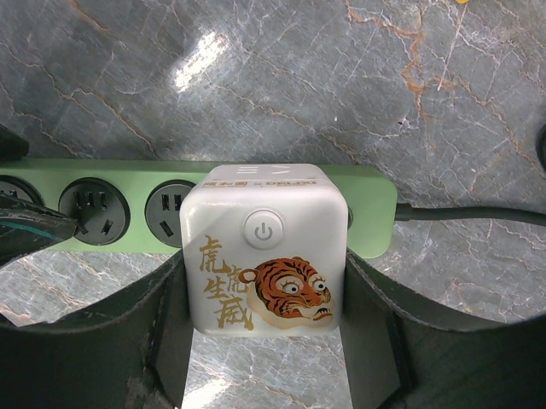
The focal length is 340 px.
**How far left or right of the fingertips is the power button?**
0.001 meters to the left

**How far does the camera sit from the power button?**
Around 0.108 meters

